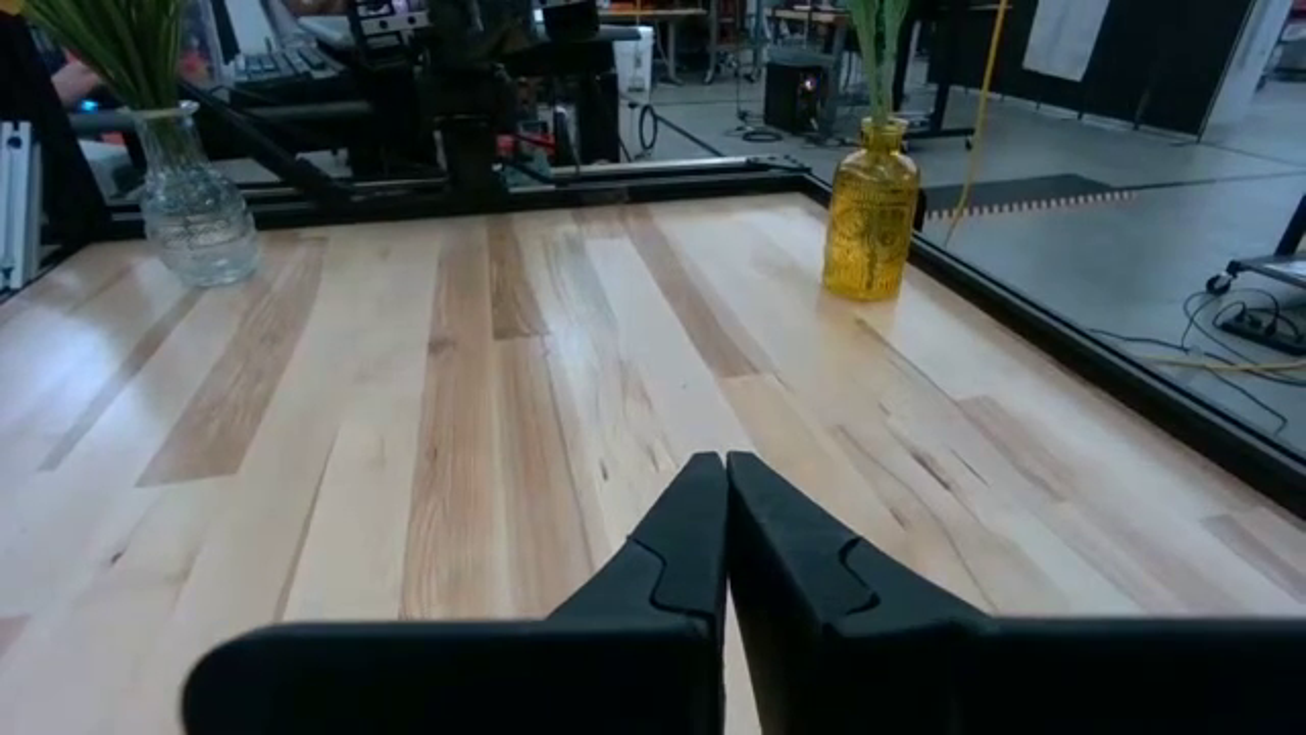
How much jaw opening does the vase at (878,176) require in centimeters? The vase at (878,176) has a width of 6.0 centimeters.
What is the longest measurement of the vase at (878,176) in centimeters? In the real world, the longest dimension of the vase at (878,176) is about 12.6 centimeters.
